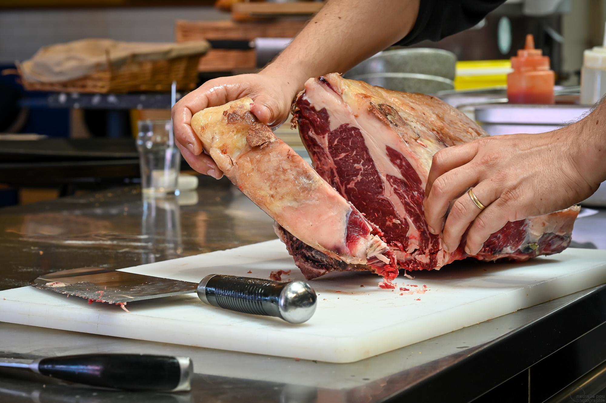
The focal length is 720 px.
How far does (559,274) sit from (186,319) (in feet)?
2.49

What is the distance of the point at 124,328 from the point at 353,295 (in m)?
0.41

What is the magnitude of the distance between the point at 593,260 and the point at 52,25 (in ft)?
32.7

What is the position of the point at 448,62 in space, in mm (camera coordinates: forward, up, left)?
(4156, 806, -846)

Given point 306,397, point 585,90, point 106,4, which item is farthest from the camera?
point 106,4

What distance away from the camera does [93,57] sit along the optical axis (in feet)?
18.2

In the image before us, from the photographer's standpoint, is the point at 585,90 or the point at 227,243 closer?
the point at 227,243

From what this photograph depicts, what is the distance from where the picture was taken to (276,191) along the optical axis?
4.34 ft

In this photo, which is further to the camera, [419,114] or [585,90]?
[585,90]

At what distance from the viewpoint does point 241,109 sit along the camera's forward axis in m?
1.39

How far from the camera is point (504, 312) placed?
1.23 m

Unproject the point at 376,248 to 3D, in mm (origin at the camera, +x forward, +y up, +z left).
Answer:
(1287, -84, -132)

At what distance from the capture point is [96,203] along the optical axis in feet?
8.79

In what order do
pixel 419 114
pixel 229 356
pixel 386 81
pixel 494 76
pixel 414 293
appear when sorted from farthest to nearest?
pixel 494 76 → pixel 386 81 → pixel 419 114 → pixel 414 293 → pixel 229 356

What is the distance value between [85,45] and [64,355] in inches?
209

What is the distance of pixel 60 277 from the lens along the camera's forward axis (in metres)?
1.35

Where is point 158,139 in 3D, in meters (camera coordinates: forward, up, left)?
(2.82, 0.25, 0.57)

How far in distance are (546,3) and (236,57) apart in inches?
102

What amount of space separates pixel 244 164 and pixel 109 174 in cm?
208

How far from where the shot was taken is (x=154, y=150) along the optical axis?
2.79 m

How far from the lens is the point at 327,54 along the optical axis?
183 cm

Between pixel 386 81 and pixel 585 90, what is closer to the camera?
pixel 585 90

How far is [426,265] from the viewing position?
1.43m
